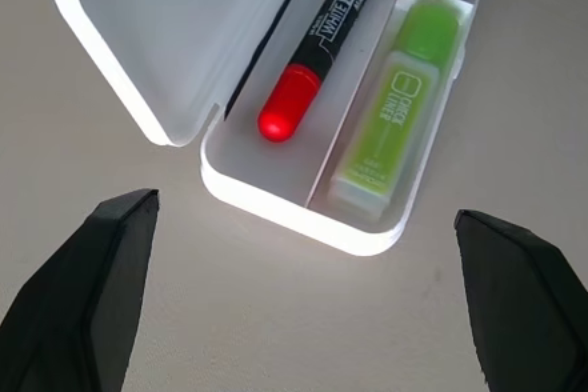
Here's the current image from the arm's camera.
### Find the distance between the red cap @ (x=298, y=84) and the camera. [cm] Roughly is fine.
Depth: 22cm.

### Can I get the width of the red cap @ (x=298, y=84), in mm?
The red cap @ (x=298, y=84): about 17mm.

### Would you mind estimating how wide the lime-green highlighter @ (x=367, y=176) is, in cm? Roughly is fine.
I'd estimate 2cm.

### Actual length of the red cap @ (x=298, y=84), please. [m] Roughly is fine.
I make the red cap @ (x=298, y=84) about 0.03m.

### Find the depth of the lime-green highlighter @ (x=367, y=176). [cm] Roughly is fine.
21cm, roughly.

